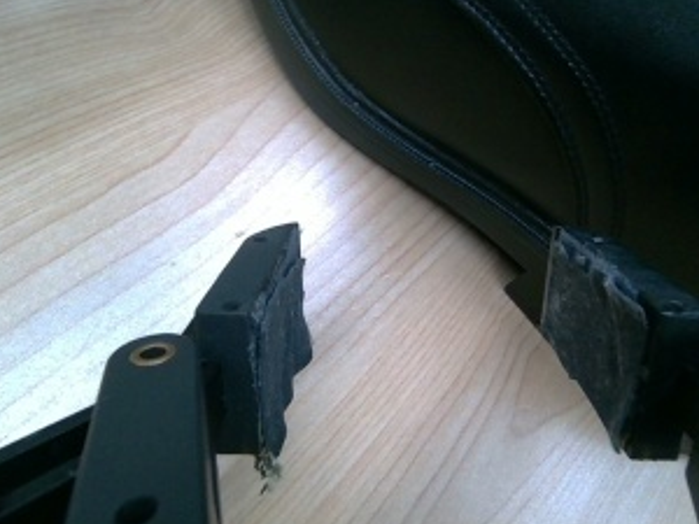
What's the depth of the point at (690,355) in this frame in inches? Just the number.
2.8
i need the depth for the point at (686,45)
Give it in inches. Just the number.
3.7
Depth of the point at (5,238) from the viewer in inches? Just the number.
5.2
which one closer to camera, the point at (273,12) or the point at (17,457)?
point at (17,457)
